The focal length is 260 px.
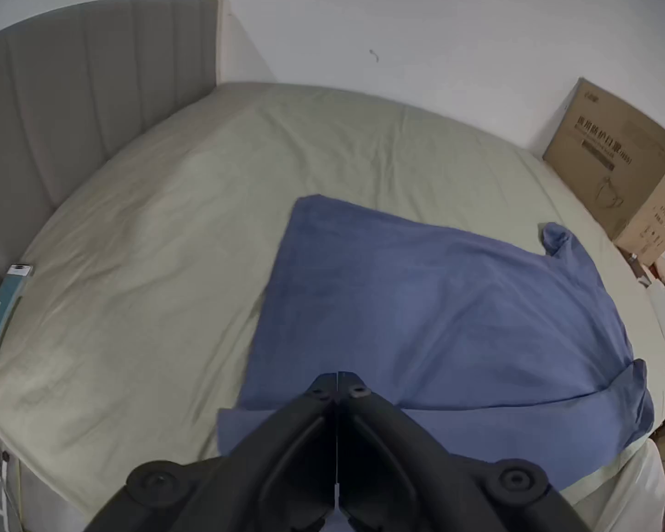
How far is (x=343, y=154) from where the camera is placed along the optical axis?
0.46m

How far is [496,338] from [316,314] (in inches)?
8.43

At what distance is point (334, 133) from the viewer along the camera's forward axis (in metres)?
0.53

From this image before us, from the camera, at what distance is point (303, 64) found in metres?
0.79

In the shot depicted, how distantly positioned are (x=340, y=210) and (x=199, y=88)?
2.481 ft

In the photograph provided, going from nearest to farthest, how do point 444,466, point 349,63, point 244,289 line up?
point 444,466 → point 244,289 → point 349,63

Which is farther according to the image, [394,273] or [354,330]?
[394,273]

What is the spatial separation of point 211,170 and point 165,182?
7.9 centimetres

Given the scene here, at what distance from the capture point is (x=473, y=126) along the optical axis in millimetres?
901

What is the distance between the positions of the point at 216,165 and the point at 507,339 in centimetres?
49.8

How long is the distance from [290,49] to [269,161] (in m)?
0.70

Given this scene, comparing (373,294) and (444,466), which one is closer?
(444,466)

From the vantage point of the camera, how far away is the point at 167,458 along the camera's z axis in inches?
5.48

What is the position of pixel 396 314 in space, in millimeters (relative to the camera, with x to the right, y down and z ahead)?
(66, 50, 260)

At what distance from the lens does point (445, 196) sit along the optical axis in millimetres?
432

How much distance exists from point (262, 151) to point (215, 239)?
0.23m

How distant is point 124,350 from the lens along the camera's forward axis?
0.19 metres

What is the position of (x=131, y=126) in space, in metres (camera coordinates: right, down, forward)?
(-0.467, -0.325, 0.429)

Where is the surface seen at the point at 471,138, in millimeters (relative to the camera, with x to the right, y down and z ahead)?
(476, -438, 744)

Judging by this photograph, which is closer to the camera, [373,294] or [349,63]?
[373,294]

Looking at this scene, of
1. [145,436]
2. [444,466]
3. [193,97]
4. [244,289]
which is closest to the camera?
[444,466]

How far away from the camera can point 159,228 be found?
28.6cm

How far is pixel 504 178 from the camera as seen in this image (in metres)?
0.57
